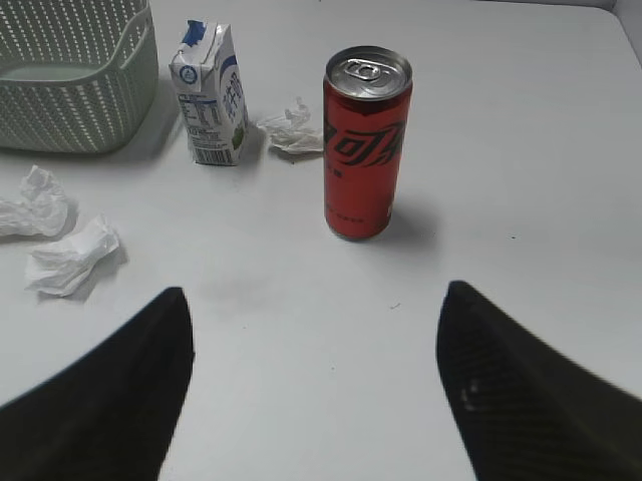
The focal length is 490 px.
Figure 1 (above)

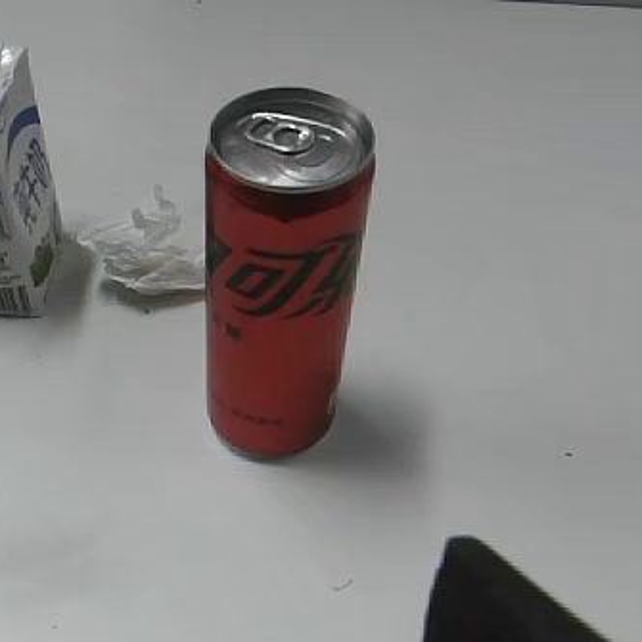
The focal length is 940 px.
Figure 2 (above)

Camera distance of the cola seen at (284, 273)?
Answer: Approximately 31.6 centimeters.
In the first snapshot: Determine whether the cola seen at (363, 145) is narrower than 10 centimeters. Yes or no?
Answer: Yes.
